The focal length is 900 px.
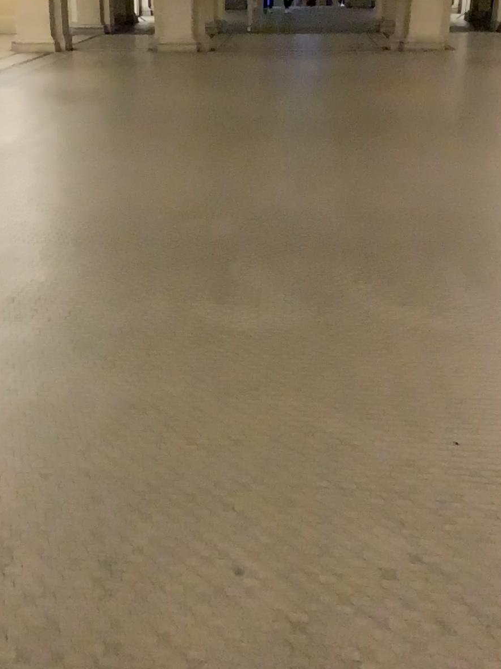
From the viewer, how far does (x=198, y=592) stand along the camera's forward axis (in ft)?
7.42

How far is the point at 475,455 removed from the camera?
2938 mm

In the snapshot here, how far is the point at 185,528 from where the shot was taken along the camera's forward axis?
8.29 ft

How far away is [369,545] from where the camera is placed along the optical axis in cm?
247

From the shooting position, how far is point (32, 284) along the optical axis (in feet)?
14.4

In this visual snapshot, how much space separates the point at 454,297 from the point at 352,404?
4.17 feet

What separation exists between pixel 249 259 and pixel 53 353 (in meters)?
1.46

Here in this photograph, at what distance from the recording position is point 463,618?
2.20 m

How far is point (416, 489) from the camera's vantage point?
9.00 ft

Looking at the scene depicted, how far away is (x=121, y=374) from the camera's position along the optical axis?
3.47 meters

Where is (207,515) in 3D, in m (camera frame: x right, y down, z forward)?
(-0.12, 0.52, 2.59)

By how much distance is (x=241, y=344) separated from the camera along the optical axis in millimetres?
3756

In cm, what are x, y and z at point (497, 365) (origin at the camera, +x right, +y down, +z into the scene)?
(96, 12, 359)

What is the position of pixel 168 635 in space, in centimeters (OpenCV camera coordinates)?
(-19, 71, 211)
